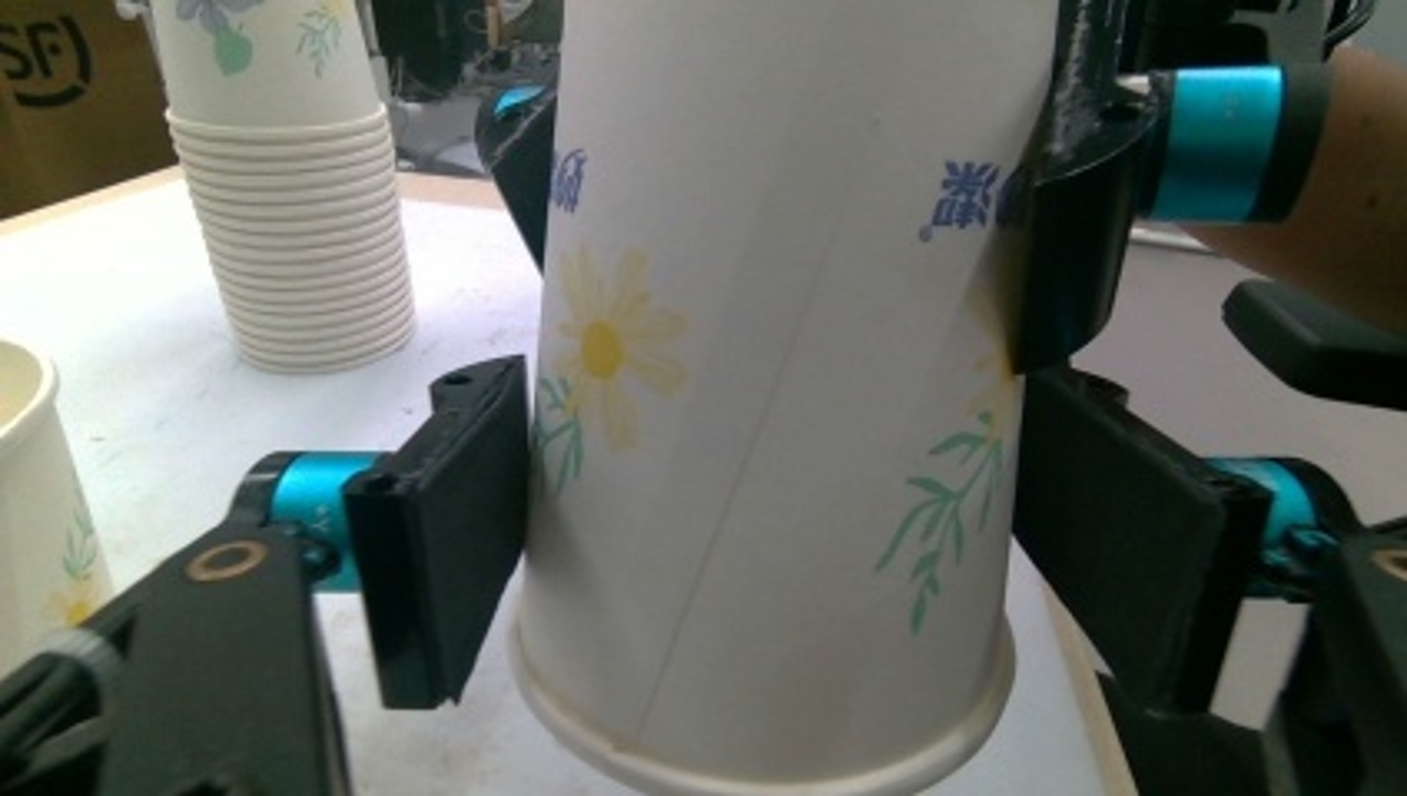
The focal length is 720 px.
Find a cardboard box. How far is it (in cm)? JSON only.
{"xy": [84, 137], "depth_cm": 191.5}
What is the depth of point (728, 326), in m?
0.067
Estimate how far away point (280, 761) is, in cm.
4.5
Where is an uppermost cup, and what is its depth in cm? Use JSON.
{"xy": [267, 64], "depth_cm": 23.2}
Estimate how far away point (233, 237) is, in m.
0.260
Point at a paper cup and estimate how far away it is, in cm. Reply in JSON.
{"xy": [764, 638], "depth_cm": 7.3}
